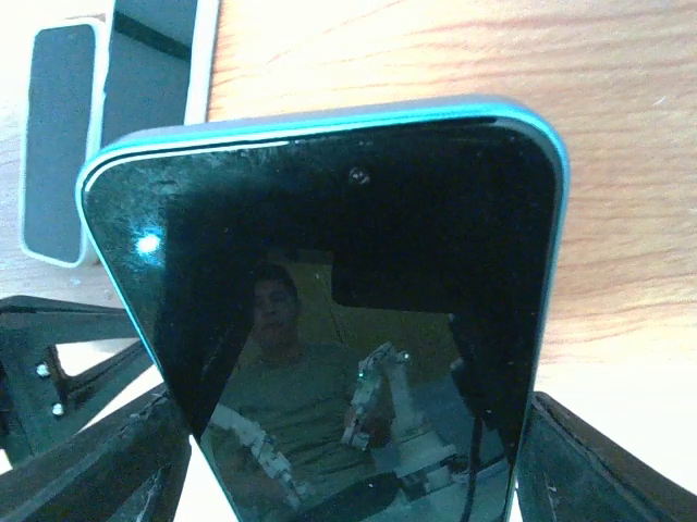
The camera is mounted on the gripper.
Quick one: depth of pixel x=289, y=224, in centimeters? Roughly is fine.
Around 7 cm.
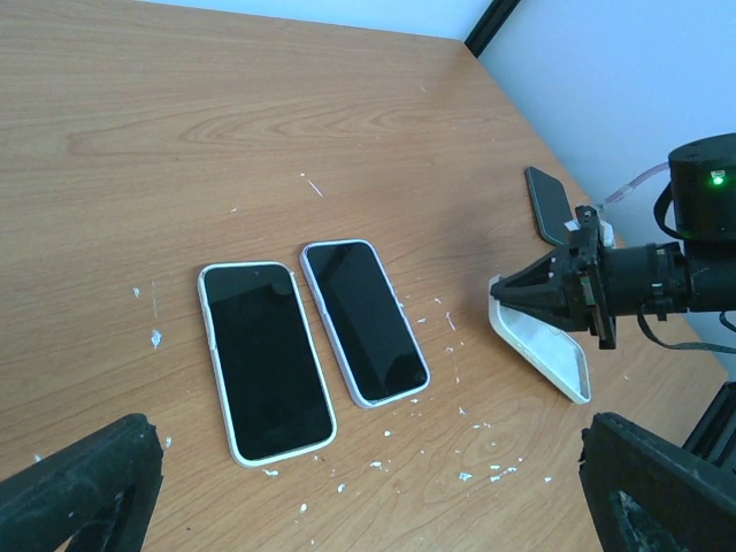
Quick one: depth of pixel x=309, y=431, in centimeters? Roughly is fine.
Around 32 cm.
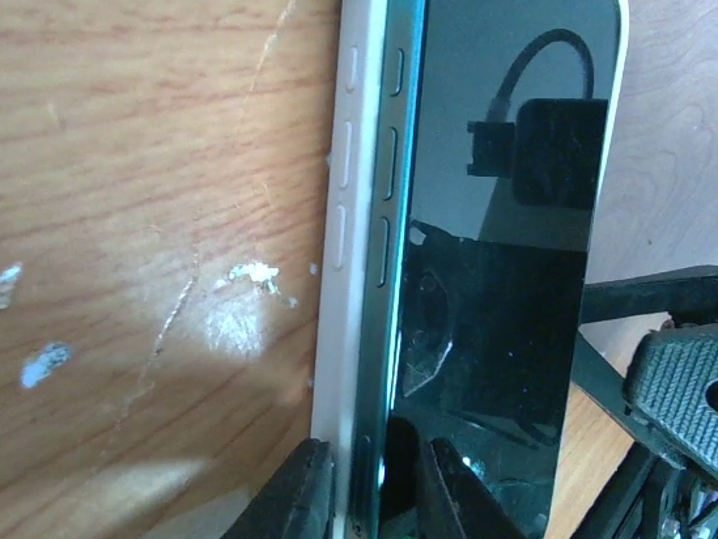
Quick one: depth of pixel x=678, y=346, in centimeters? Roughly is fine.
Around 10 cm.
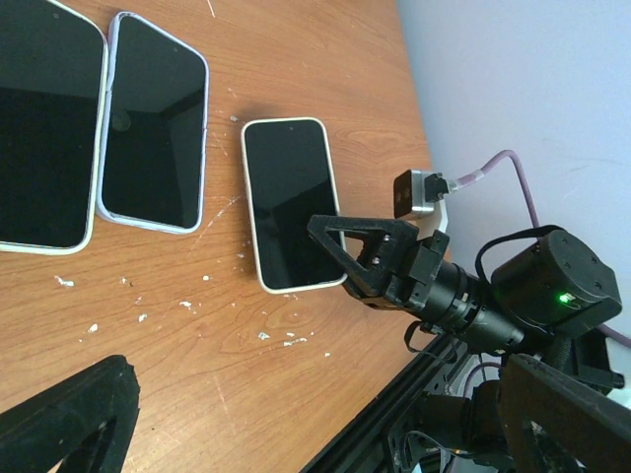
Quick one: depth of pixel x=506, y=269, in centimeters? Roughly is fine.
Around 30 cm.
